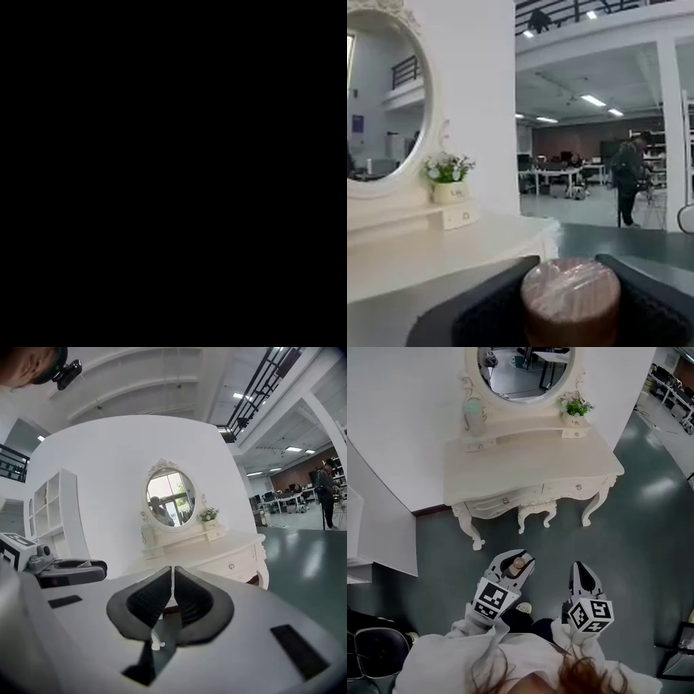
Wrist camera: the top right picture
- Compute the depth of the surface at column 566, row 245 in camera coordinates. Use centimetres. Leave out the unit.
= 273.5
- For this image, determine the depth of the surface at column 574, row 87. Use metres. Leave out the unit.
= 4.328
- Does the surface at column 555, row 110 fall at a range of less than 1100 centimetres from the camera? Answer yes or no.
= yes
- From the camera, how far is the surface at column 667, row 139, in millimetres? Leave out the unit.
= 2275
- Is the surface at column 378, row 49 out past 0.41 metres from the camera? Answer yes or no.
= yes
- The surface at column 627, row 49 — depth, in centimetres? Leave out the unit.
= 256.2
